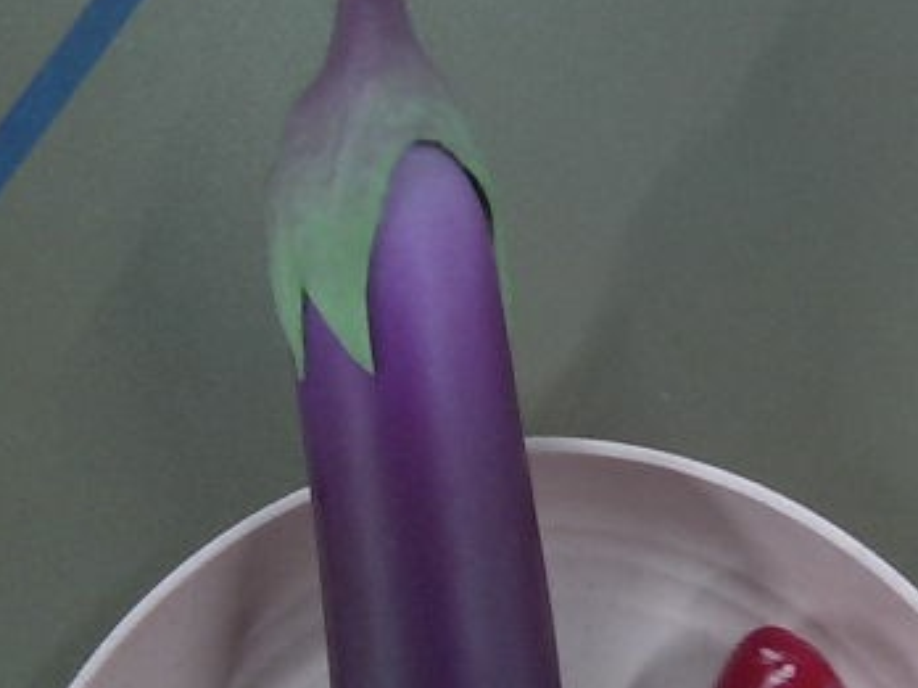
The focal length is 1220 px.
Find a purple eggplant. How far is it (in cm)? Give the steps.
Position in the image: (439, 612)
Opposite edges: (317, 543), (536, 528)
Span in pixels = √((536 - 317)² + (543 - 528)²) = 220 px
Real span ≈ 3.5 cm
Distance from the camera = focal length · real span / span in pixels = 1220 · 3.5 / 220 = 19.4 cm
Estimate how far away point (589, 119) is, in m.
0.26
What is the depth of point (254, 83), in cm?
27.2
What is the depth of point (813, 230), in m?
0.26
